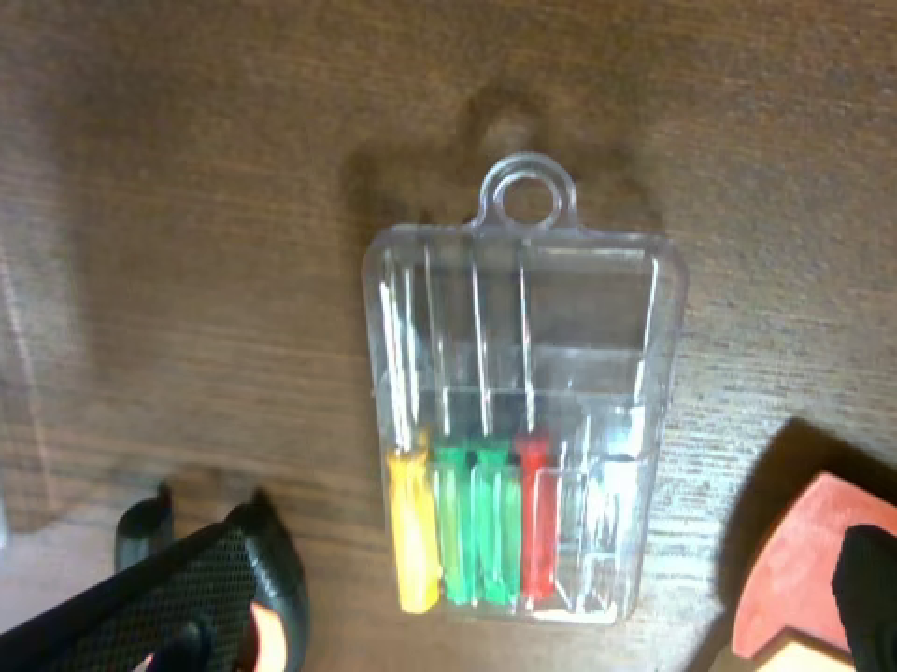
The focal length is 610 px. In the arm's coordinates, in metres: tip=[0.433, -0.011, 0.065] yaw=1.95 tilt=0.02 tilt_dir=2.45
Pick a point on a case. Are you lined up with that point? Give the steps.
Case: at (527, 310)
Spot straight below the gripper: (537, 354)
Error right in the image ≈ -0.002 m
Error up in the image ≈ 0.013 m
Image right, in the arm's axes = (cos(yaw), sin(yaw)) = (cos(1.95), sin(1.95)) = (-0.370, 0.929)
Image up, in the arm's axes = (-sin(yaw), cos(yaw)) = (-0.929, -0.370)
Move = error right * image right + error up * image up = -0.002 * (-0.370, 0.929) + 0.013 * (-0.929, -0.370) = (-0.011, -0.007) m
New position = tip + move = (0.433, -0.011) + (-0.011, -0.007) = (0.422, -0.018) m
Length of the move = sqrt((-0.011)^2 + (-0.007)^2) = 0.013 m
Lined up (within 0.02 m)? 0.013 < 0.02, so yes
